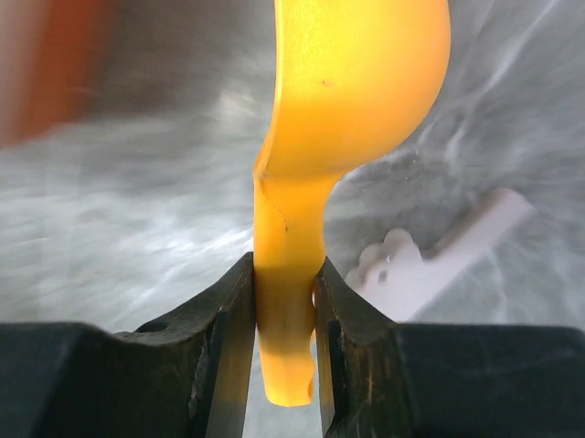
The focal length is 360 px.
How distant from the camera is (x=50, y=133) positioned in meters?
0.212

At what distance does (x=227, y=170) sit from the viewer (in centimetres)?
20.4

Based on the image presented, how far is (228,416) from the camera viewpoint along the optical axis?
0.085 meters

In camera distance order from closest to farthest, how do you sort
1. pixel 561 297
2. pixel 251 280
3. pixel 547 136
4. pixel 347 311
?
pixel 347 311
pixel 251 280
pixel 547 136
pixel 561 297

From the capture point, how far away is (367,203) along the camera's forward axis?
0.198m

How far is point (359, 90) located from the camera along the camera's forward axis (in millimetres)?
86

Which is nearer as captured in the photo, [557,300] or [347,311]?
[347,311]

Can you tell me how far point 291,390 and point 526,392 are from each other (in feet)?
0.423

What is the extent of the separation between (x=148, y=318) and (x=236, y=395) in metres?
0.168

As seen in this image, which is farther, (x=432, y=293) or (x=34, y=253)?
(x=34, y=253)

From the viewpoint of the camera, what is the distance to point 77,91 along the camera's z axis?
0.200 m

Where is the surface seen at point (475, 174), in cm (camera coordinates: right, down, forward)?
(9.3, -2.2, 18.7)

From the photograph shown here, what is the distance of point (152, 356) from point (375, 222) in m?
0.168

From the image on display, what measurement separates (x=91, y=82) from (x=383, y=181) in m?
0.172

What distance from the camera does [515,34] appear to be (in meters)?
0.168

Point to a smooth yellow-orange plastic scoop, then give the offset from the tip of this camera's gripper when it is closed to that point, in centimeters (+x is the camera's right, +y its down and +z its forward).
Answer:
[352, 82], offset (1.8, -5.1, -6.4)

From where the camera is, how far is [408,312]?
0.691ft

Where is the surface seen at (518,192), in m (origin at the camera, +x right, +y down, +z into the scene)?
(0.115, -0.013, 0.187)
